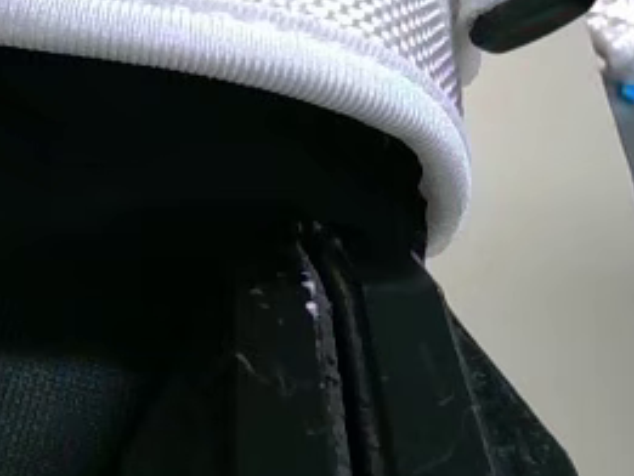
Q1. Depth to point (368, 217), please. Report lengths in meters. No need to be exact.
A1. The camera is 0.10 m from point (368, 217).

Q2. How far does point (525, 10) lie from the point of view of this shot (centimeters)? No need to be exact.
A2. Its depth is about 10 cm.

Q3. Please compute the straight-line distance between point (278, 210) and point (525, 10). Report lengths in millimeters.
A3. I get 32 mm.

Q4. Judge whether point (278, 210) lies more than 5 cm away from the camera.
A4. Yes

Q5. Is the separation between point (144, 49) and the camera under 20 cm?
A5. Yes

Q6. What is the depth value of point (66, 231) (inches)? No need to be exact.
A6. The camera is 4 in from point (66, 231).

